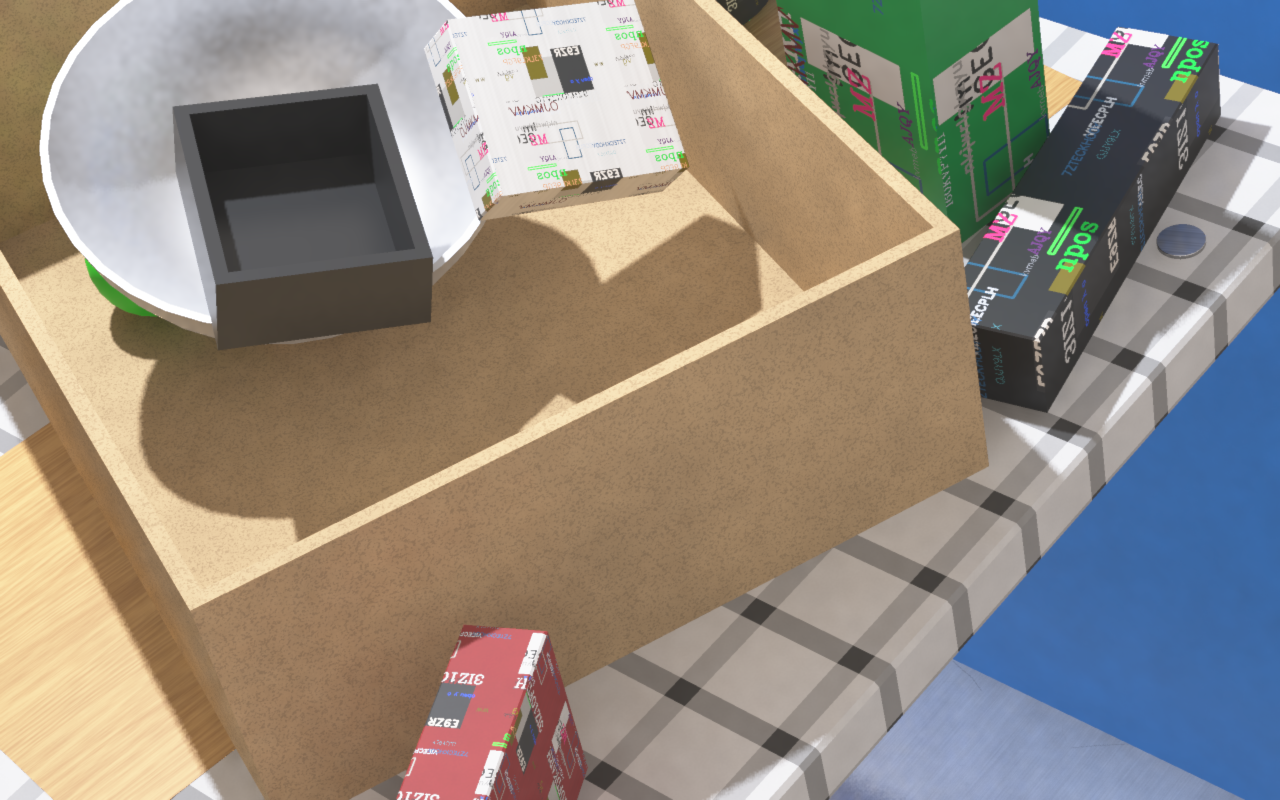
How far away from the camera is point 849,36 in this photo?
1.131m

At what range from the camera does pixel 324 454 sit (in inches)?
44.88

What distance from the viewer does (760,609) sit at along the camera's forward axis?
1042mm

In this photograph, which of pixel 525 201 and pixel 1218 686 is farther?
pixel 1218 686

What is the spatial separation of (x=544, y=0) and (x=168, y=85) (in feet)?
0.666

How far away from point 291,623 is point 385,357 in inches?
9.75

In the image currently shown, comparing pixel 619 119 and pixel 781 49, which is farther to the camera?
pixel 781 49

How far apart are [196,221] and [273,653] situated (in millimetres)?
206

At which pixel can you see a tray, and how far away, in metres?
(301, 216), 1.118 metres

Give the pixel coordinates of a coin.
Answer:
(1181, 241)

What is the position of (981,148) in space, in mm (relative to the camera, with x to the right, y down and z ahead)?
(140, -103, 1148)

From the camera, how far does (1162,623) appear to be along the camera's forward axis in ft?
6.417

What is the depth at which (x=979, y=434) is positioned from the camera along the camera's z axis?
106.1 cm

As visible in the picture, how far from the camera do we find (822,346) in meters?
0.994

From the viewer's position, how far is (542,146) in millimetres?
1108

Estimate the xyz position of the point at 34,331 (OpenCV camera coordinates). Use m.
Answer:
(-0.225, -0.025, 1.042)

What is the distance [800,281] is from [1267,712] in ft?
2.965

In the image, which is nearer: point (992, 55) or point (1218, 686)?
point (992, 55)

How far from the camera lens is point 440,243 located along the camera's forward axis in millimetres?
1163
